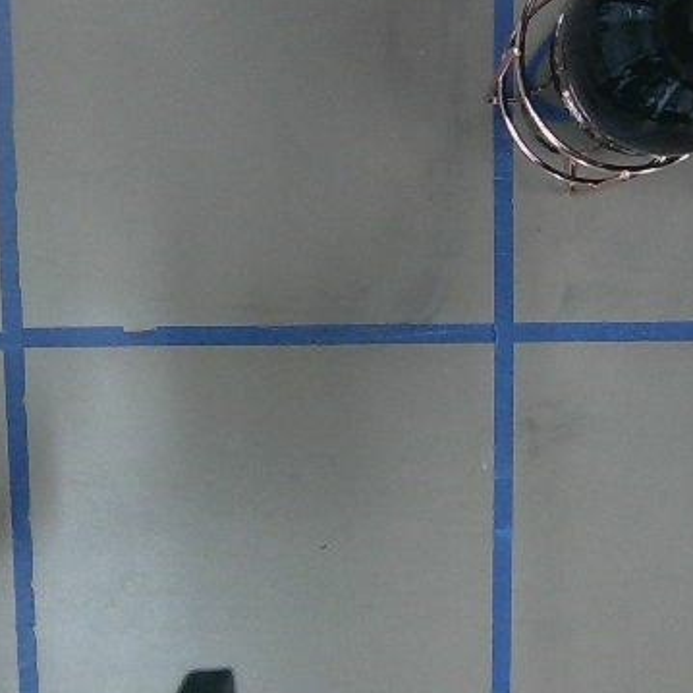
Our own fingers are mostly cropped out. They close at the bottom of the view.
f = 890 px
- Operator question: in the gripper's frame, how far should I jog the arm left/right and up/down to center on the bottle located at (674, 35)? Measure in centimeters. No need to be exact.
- The gripper should go 5 cm to the right and 14 cm up.
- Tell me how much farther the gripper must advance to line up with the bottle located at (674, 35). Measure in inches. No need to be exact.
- About 4 in.
